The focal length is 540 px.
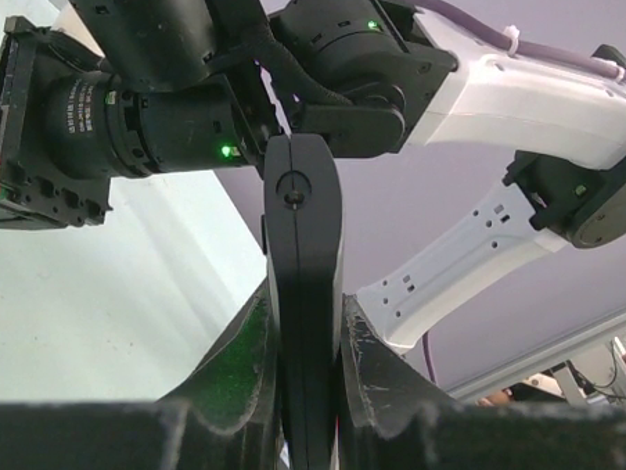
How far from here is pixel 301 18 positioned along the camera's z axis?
26.8 centimetres

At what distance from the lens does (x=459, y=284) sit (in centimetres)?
46.8

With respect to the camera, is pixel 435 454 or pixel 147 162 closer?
pixel 435 454

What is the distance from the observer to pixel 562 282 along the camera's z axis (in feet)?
2.67

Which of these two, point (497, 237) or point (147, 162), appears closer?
point (147, 162)

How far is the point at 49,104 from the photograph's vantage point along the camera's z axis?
0.27 m

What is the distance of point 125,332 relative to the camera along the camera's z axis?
1.420ft

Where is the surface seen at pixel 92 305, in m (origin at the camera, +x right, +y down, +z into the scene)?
(-0.168, 0.053, 0.412)

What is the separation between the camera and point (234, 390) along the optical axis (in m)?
0.09

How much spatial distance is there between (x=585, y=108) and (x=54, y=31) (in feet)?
1.02

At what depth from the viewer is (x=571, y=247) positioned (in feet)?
2.62

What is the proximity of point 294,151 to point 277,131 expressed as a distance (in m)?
0.20

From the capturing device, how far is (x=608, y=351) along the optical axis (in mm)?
947

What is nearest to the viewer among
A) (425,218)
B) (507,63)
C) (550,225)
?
(507,63)

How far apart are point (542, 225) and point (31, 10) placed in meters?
0.53

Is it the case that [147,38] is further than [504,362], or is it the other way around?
[504,362]

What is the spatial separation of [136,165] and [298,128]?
0.09 m

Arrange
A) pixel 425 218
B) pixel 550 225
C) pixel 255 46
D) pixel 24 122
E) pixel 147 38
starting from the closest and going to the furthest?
pixel 147 38 → pixel 255 46 → pixel 24 122 → pixel 550 225 → pixel 425 218

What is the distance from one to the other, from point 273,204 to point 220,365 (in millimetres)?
32

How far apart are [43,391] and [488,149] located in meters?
0.66

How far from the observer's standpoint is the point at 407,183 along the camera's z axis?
82.1cm

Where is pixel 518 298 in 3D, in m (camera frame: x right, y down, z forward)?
(0.317, 0.098, 0.830)

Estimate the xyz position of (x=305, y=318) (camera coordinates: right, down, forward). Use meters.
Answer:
(-0.001, 0.014, 0.095)
